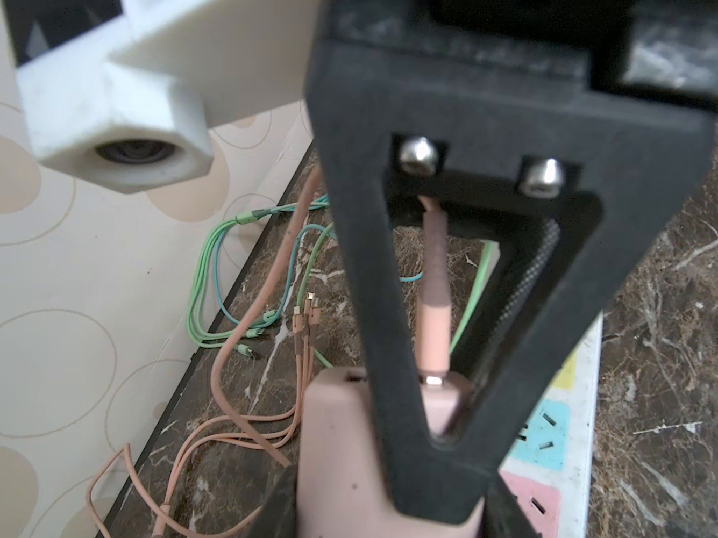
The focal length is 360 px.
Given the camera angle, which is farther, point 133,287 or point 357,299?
point 133,287

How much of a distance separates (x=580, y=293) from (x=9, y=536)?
0.472m

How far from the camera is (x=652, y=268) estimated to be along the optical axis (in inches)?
9.23

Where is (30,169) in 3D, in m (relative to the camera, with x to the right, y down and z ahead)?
(-0.269, -0.076, 0.324)

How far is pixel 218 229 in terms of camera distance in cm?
45.8

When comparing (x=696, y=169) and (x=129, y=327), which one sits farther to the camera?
(x=129, y=327)

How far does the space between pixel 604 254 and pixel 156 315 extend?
1.448 feet

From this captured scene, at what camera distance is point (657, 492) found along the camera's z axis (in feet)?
0.584

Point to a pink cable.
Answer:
(432, 318)

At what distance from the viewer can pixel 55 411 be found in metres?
0.345

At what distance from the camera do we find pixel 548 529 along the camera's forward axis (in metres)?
0.170

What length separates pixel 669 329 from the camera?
212mm

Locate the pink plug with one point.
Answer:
(346, 492)

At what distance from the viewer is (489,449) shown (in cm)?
6.5

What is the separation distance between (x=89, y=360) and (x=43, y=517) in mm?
130

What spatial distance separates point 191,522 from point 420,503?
0.316m

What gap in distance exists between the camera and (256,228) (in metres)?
0.496

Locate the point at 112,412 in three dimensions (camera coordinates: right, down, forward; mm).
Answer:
(-245, 135, 380)

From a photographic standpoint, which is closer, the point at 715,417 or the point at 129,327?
the point at 715,417
